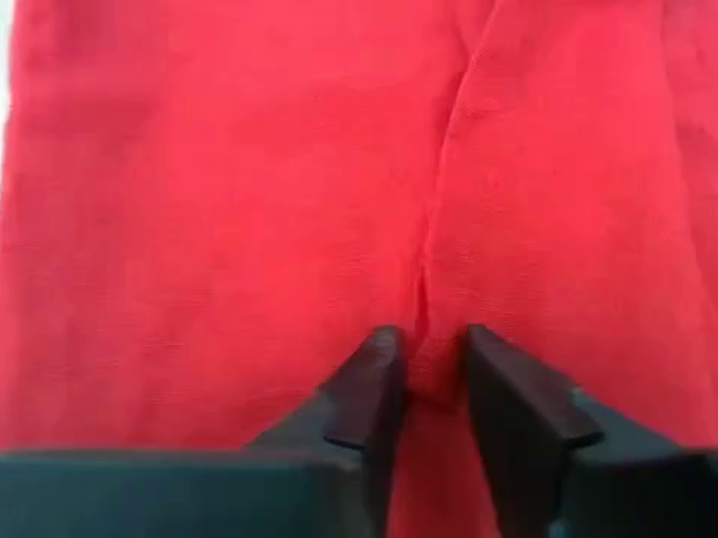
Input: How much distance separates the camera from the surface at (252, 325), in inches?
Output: approx. 4.3 in
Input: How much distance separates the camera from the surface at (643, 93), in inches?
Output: approx. 4.9 in
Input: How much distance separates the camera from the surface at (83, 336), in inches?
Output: approx. 4.3 in
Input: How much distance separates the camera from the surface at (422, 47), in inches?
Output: approx. 5.3 in
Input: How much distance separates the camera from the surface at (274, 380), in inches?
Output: approx. 4.1 in
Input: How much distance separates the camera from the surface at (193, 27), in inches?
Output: approx. 5.5 in
